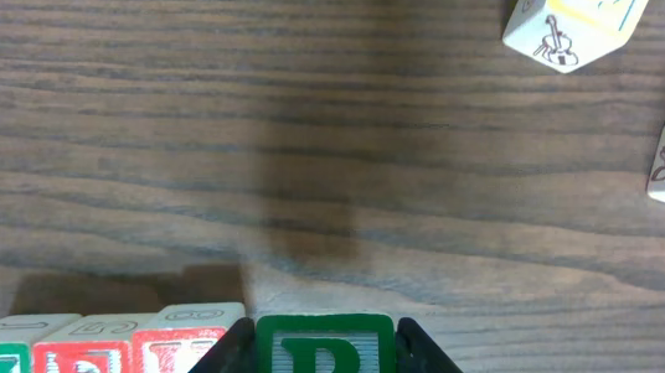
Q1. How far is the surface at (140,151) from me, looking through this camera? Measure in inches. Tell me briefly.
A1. The surface at (140,151) is at a depth of 5.9 in.

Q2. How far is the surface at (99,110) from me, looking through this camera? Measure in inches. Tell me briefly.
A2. The surface at (99,110) is at a depth of 5.8 in.

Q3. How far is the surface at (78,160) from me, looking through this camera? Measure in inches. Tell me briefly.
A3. The surface at (78,160) is at a depth of 5.8 in.

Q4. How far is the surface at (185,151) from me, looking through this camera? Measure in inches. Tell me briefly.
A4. The surface at (185,151) is at a depth of 5.9 in.

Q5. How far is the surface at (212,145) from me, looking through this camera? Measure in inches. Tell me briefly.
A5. The surface at (212,145) is at a depth of 5.9 in.

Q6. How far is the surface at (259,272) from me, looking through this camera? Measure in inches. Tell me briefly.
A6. The surface at (259,272) is at a depth of 5.9 in.

